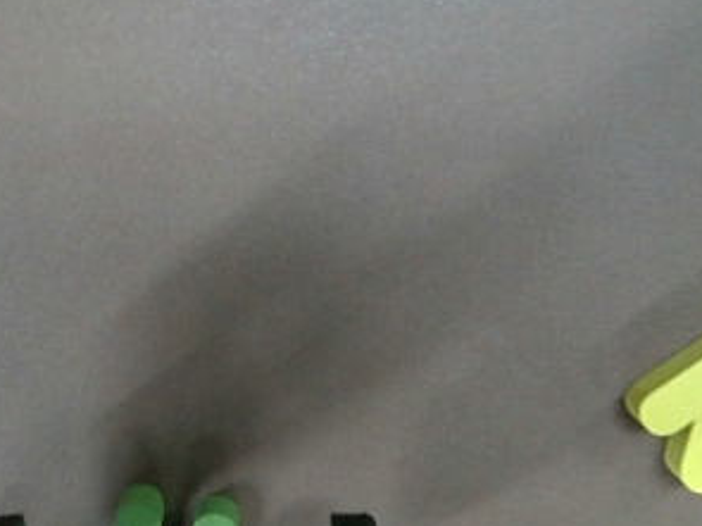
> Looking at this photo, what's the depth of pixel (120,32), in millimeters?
158 millimeters
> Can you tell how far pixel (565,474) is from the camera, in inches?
7.1 inches
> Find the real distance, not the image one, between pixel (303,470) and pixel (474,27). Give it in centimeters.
8.7 centimeters
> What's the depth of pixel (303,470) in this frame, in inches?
6.9 inches
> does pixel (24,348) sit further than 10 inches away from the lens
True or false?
false
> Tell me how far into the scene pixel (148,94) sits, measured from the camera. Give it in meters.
0.161 meters
